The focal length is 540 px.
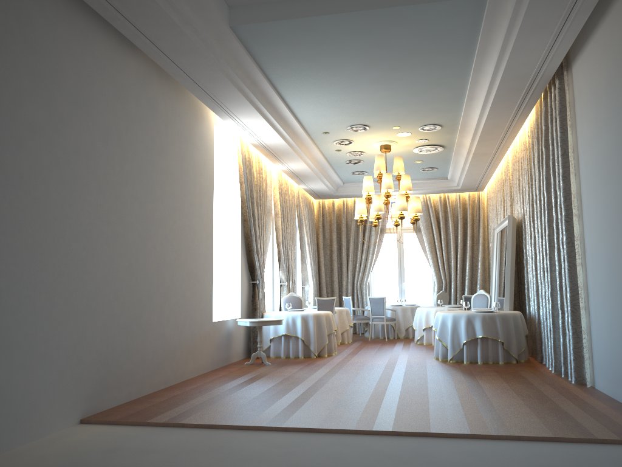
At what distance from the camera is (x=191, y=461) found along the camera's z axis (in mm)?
4036

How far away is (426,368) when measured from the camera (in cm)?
854

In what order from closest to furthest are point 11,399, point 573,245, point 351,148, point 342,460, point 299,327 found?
1. point 342,460
2. point 11,399
3. point 573,245
4. point 299,327
5. point 351,148

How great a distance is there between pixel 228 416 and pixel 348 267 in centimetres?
1094

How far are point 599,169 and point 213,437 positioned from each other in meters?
5.08

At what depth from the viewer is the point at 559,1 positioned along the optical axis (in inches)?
211

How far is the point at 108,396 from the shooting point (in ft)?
19.0

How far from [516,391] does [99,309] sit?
192 inches

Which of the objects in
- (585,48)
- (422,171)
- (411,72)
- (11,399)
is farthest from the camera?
(422,171)

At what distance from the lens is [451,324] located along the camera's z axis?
30.5ft

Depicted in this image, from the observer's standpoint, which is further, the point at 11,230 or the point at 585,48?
the point at 585,48

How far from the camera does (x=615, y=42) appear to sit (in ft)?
18.2

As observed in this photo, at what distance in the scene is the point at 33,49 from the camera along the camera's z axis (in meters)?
4.83

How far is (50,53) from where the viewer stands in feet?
16.6

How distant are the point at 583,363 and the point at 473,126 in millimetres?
4696

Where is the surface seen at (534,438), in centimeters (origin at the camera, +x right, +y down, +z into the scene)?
(186, 170, 446)

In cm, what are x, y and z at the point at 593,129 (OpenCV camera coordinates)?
(332, -122, 632)

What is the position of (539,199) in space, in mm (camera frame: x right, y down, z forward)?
(3683, -554, 8697)

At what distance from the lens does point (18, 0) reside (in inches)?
184

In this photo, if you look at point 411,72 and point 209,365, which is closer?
point 411,72

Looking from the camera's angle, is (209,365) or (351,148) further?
(351,148)

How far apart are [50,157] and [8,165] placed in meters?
0.54

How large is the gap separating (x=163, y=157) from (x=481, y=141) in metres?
6.16
